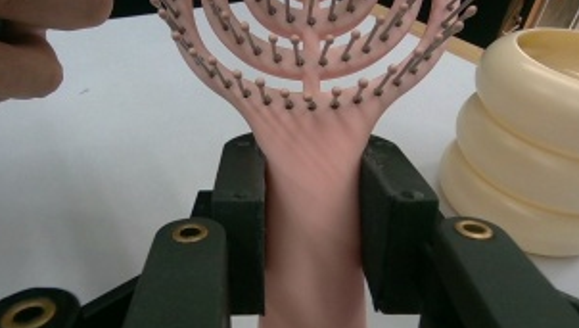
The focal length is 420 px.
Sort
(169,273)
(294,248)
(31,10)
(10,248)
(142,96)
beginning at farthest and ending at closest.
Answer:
(142,96)
(10,248)
(31,10)
(294,248)
(169,273)

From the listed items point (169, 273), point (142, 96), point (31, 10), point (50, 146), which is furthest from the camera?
point (142, 96)

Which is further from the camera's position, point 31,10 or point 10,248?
point 10,248

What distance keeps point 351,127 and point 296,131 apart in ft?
0.041

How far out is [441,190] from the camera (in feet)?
0.885

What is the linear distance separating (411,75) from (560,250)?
19.2 cm

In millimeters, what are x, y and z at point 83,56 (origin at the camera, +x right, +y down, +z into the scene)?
(-191, -99, 382)

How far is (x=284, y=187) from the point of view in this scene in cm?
8.7

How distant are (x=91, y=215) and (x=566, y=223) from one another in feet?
0.840

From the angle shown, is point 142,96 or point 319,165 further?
point 142,96

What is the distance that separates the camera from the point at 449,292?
0.217 feet

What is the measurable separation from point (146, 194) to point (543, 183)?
0.702ft

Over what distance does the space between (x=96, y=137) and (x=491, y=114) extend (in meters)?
0.250

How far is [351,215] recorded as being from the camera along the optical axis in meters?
0.092

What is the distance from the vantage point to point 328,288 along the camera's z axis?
0.085 metres

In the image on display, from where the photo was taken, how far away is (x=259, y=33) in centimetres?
47.9

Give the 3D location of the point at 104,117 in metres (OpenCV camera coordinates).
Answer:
(-0.138, -0.034, 0.308)

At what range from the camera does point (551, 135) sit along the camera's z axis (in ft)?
0.631

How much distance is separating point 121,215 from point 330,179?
0.589 ft

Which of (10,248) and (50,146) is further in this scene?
(50,146)

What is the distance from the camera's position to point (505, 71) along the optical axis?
207 mm

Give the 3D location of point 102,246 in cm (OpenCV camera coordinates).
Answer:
(-9.8, 4.3, 21.5)

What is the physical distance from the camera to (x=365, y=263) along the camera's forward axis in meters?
0.088
